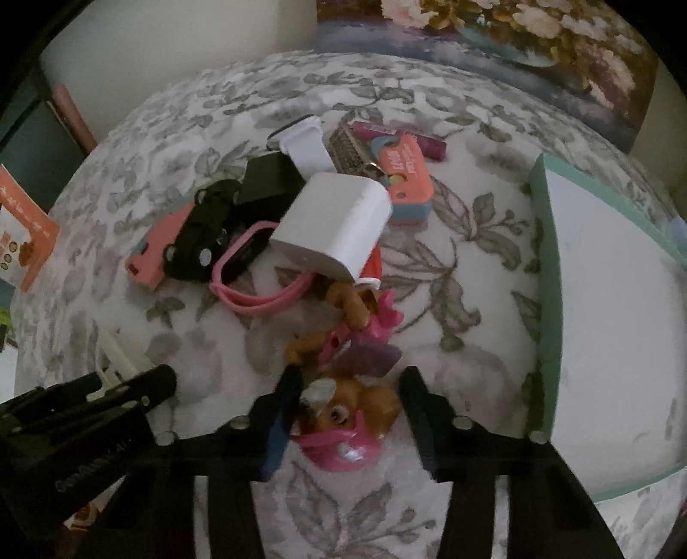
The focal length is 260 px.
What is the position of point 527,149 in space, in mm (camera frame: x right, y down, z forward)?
(173, -148, 180)

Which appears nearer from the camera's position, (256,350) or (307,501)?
(307,501)

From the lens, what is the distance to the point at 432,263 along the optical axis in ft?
0.476

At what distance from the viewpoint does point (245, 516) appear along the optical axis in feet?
0.140

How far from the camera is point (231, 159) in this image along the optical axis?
19.4 centimetres

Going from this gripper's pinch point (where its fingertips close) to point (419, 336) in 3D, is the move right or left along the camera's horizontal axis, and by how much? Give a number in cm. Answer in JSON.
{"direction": "right", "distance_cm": 3.5}

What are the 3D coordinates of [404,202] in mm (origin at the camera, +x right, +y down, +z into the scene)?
(31, -56, 138)

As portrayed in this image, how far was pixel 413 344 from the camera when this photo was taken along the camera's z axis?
13.0 centimetres

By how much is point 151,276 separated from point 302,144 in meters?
0.126

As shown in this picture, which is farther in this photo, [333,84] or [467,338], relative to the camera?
[333,84]

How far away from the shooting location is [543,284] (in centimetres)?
12.8

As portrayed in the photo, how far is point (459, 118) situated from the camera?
198 mm

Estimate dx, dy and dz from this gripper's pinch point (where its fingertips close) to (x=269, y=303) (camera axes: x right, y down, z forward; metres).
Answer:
(-0.041, -0.036, 0.000)

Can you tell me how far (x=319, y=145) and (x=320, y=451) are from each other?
14.5 centimetres

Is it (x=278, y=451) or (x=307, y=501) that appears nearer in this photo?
(x=278, y=451)

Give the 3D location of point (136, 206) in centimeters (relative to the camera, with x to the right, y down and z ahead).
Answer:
(-21.2, -9.7, 19.0)

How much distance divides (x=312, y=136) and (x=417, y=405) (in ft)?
0.449

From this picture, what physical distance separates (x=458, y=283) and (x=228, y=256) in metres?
0.129

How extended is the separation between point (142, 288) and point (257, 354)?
11.5 cm

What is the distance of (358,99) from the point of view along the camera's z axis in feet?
0.705

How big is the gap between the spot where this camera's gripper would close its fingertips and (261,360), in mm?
47

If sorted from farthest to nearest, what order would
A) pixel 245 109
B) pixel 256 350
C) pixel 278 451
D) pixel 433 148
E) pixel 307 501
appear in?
pixel 245 109, pixel 433 148, pixel 256 350, pixel 307 501, pixel 278 451

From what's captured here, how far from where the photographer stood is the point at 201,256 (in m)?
0.128

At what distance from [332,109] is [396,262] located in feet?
0.614

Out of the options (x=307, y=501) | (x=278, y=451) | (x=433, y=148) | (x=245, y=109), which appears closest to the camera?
(x=278, y=451)

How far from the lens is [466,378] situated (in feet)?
0.399

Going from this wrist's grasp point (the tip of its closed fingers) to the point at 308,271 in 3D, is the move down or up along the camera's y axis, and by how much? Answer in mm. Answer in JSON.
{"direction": "up", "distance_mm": 52}
